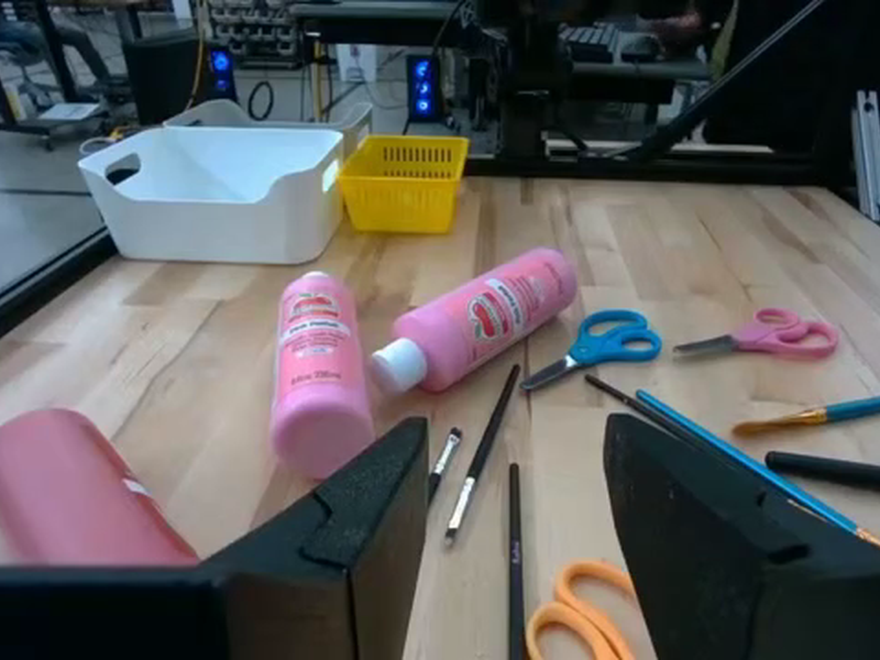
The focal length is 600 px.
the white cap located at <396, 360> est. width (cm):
2.9
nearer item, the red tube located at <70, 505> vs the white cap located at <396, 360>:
red tube
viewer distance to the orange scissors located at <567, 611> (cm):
23.4
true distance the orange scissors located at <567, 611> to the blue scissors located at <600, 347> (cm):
19.5
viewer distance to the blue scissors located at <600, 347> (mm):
393
